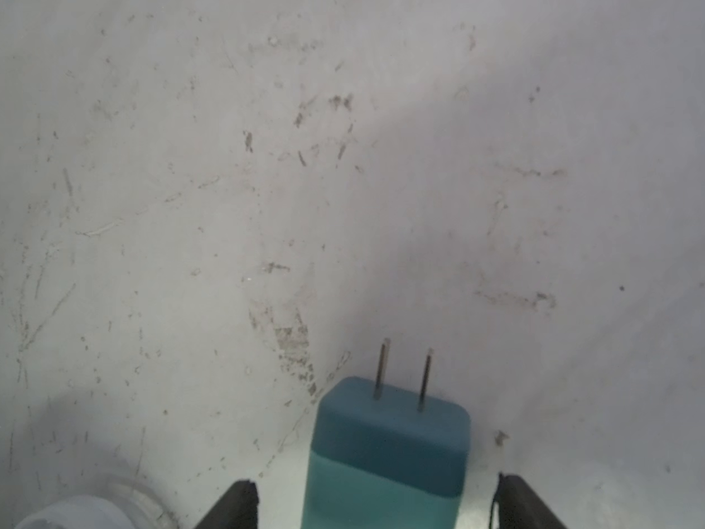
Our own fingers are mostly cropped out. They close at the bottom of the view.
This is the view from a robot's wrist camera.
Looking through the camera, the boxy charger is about 10 centimetres away.
